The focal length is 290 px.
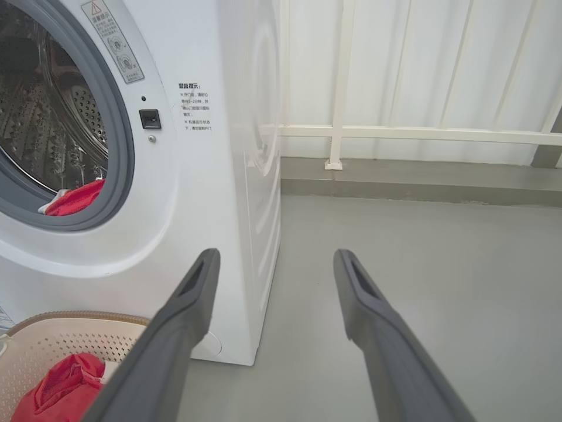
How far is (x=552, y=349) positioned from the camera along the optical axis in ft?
1.887

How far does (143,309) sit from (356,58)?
3.702ft

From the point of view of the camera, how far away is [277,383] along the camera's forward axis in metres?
0.514

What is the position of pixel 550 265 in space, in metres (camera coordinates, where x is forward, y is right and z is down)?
(0.805, 0.752, 0.152)

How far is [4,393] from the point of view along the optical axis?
410 millimetres

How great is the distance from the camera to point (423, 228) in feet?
3.223

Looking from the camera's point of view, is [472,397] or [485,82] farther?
[485,82]

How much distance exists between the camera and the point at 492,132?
1127 millimetres

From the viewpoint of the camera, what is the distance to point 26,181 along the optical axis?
471mm

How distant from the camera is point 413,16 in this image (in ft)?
3.454

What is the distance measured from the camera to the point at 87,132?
0.737 m

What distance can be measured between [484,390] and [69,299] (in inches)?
30.05

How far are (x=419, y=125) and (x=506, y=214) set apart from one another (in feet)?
1.518

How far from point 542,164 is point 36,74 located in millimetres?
1809

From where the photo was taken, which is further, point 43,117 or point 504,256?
point 504,256

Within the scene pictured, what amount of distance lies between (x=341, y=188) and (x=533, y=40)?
33.79 inches

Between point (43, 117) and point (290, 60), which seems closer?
point (43, 117)

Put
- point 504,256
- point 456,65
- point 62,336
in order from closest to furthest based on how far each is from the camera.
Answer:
point 62,336, point 504,256, point 456,65

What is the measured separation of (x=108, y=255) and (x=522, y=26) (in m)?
1.431

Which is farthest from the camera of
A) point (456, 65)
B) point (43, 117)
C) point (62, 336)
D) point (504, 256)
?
point (456, 65)

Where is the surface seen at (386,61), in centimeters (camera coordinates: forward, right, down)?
(113.4, 39.0, -56.0)

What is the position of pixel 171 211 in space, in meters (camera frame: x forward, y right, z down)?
(0.365, -0.142, 0.000)

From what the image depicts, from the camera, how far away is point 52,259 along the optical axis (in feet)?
1.484
